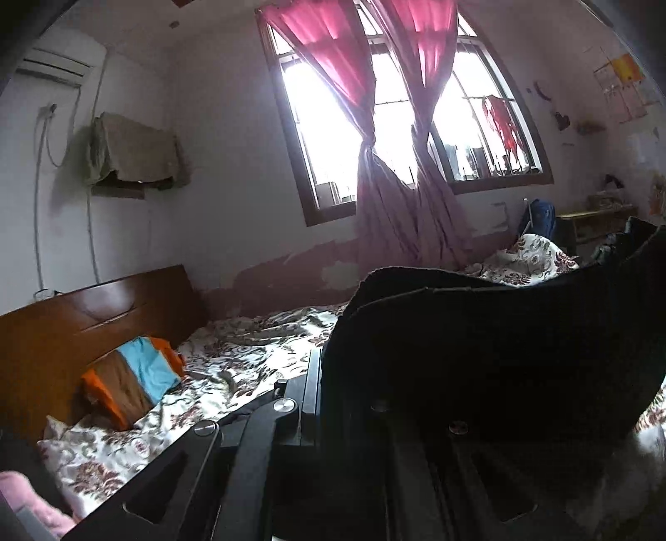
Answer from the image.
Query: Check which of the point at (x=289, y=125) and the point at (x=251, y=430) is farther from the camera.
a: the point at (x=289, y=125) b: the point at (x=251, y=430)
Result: a
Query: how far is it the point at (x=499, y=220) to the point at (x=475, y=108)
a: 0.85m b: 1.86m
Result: a
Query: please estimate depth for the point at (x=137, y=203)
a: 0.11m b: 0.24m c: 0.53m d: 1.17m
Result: d
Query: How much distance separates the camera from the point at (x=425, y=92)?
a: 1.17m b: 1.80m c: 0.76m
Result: a
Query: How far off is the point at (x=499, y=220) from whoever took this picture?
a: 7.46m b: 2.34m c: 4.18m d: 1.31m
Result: d
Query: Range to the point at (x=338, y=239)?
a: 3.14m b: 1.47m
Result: b
